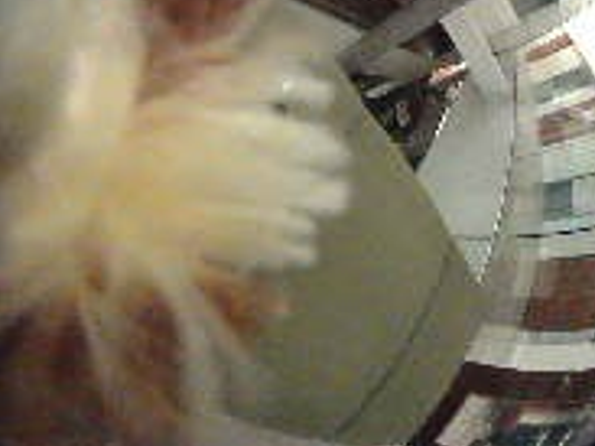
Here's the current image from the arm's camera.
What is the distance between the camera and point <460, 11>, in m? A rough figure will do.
2.73 m
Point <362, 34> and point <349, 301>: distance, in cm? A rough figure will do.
555 cm
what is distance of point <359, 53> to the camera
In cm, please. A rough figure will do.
440 cm
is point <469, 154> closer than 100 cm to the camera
No
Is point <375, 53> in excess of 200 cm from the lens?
Yes
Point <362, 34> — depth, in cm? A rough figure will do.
404 cm
